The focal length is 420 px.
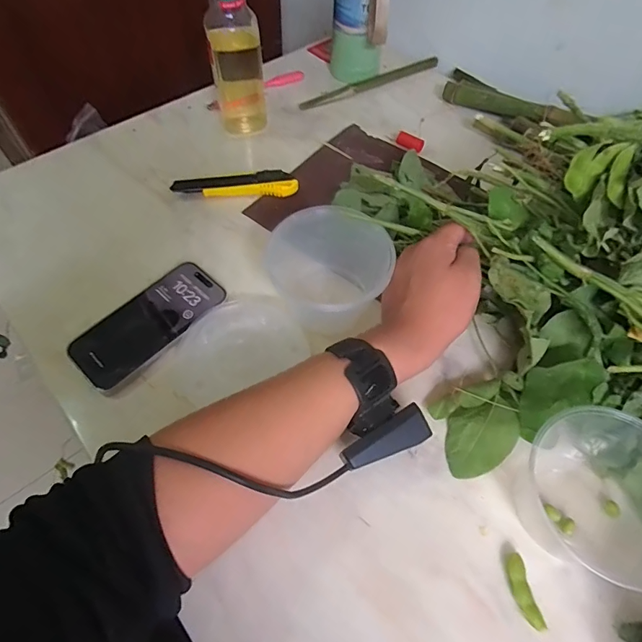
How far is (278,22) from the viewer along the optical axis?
902mm

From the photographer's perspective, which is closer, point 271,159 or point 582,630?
point 582,630

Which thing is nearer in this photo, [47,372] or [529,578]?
[529,578]

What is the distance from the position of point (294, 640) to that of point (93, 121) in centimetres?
83.8

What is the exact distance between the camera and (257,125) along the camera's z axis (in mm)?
611

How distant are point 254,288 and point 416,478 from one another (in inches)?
9.37

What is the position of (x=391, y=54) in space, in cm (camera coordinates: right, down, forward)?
(11.6, -43.9, 69.8)

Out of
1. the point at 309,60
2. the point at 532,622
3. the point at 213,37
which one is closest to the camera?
the point at 532,622

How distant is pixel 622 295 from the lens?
12.27 inches

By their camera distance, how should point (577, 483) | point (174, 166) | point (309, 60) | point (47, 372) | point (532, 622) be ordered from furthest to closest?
point (47, 372)
point (309, 60)
point (174, 166)
point (577, 483)
point (532, 622)

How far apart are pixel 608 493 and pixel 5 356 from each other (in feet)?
5.63

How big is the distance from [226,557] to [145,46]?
38.69 inches

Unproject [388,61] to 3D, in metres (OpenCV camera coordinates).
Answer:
(0.111, -0.428, 0.700)

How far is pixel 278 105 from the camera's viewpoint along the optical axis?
63.0 centimetres

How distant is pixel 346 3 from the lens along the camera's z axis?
584 millimetres

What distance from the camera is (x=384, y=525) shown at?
1.066ft

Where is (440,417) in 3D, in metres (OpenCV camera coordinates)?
(0.102, 0.083, 0.364)

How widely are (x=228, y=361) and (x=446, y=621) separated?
0.26 metres

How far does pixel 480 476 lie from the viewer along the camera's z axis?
1.134ft

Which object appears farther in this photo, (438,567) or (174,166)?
(174,166)

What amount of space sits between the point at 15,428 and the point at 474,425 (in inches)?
61.23

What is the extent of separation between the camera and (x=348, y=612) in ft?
0.98

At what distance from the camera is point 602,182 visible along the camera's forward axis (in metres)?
0.30
